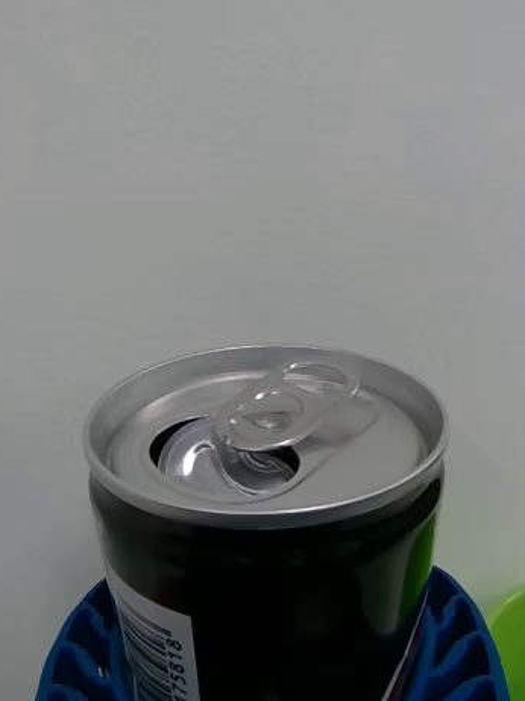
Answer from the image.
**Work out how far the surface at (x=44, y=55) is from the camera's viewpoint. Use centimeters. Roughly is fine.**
18

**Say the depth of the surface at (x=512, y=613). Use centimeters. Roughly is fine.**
28

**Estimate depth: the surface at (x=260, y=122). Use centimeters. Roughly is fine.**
19

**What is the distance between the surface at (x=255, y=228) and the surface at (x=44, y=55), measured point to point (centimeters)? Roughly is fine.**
8

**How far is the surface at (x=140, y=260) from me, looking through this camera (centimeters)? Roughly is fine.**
19

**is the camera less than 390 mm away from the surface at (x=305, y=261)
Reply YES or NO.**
YES

